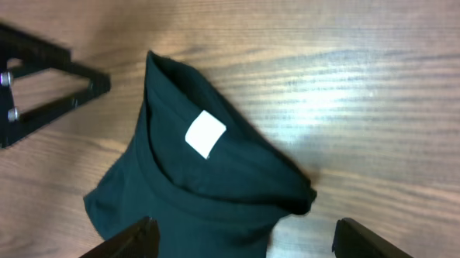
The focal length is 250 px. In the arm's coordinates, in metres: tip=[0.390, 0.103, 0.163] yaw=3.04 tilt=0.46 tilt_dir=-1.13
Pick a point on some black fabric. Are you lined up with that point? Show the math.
Black fabric: at (218, 200)
Going straight down, the gripper lands at: (286, 168)
Gap right in the picture ≈ -0.072 m
Gap up in the picture ≈ -0.039 m
Picture right, in the arm's axes = (cos(yaw), sin(yaw)) = (cos(3.04), sin(3.04)) = (-0.995, 0.101)
Picture up, in the arm's axes = (-sin(yaw), cos(yaw)) = (-0.101, -0.995)
Move = gap right × picture right + gap up × picture up = -0.072 × (-0.995, 0.101) + (-0.039) × (-0.101, -0.995) = (0.076, 0.032) m
New position = tip + move = (0.390, 0.103) + (0.076, 0.032) = (0.466, 0.135) m
Distance to move = √(0.076² + 0.032²) = 0.082 m
Lined up (within 0.02 m)? 0.082 ≥ 0.02, so no
